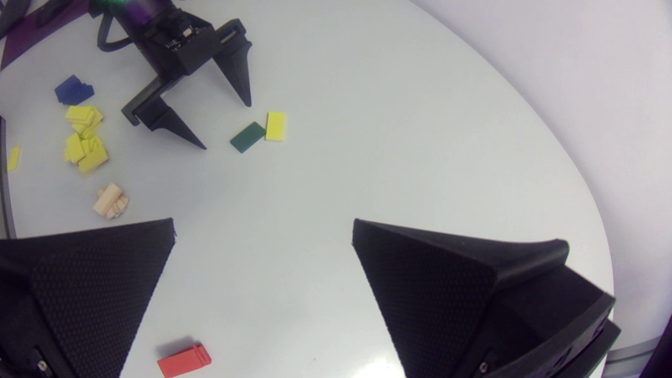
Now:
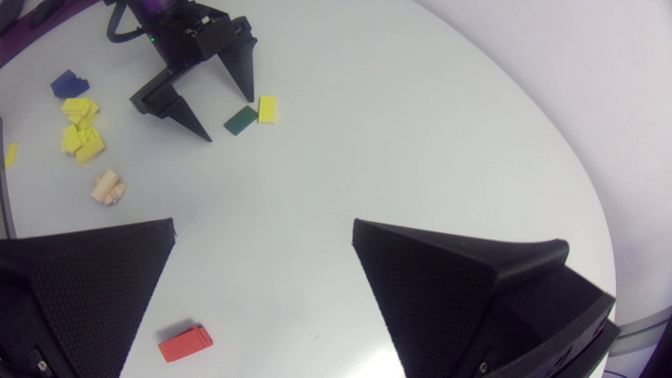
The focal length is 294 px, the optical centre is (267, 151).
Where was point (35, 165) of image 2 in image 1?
[37, 171]
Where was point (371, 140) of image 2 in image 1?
[379, 162]
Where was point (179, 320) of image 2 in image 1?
[178, 337]
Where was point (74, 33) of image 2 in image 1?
[80, 35]
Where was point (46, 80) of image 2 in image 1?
[50, 84]
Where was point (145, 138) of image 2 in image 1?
[149, 151]
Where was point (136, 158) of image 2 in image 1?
[140, 172]
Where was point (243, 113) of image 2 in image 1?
[250, 130]
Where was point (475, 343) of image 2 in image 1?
on the gripper
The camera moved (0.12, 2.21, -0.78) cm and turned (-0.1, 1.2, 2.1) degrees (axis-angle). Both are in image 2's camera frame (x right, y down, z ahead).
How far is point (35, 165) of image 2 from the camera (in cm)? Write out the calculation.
Match in image 1: (37, 171)
Lens distortion: too large to triangulate
Estimated depth ≈ 33.9 cm
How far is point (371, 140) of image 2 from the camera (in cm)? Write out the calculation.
Match in image 1: (379, 162)
Lens distortion: too large to triangulate
Estimated depth ≈ 35.3 cm
